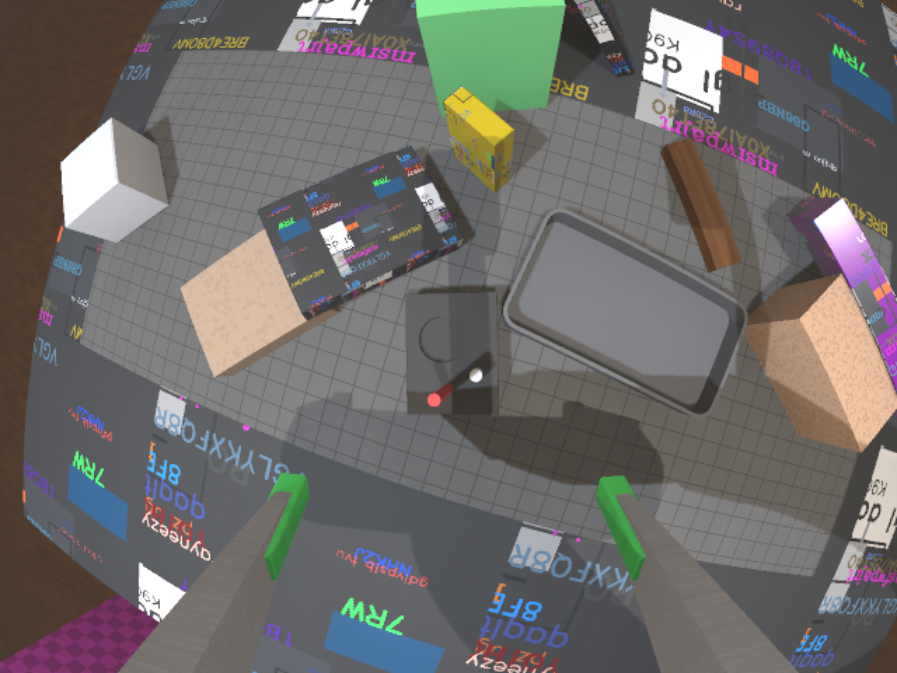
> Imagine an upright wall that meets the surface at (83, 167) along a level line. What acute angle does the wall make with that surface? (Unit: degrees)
90
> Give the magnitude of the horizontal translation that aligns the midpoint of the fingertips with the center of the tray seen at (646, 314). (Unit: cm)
11.8
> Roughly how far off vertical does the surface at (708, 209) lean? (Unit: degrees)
90
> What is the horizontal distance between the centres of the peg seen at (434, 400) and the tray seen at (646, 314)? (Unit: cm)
11.1
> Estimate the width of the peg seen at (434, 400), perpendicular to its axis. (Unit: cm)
0.5
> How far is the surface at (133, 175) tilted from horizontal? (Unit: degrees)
90
